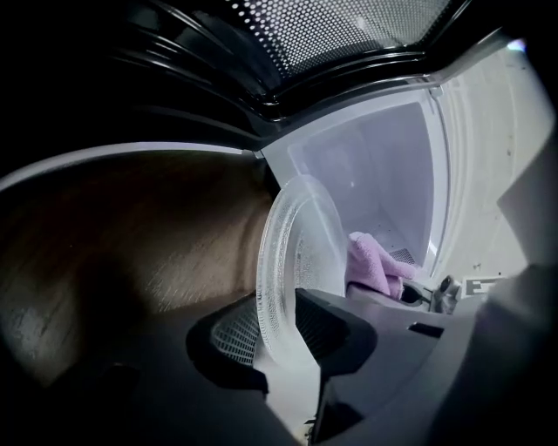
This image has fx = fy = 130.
Input: How far is point x=203, y=220 from me, looking through this camera? Report lengths in m.
Output: 0.084 meters
Input: Tell me which of point x=232, y=219 and point x=295, y=234 sits nearer to the lens.
Output: Point x=232, y=219
Input: What's the depth to the cloth located at x=370, y=266? Report lengths in m.
Output: 0.118 meters
Input: Assess if point x=343, y=154 is at a larger distance from the camera than point x=293, y=253.
Output: Yes
Input: Not the pixel distance, the real one: how far is point x=203, y=220 from the cloth located at x=370, y=266? Report lengths in m.
Output: 0.158 meters
Input: Quick one: depth of point x=391, y=165? Report lengths in m.
Output: 0.257 meters
Input: Let me know the depth of point x=391, y=266. Report lengths in m.
Output: 0.122 meters
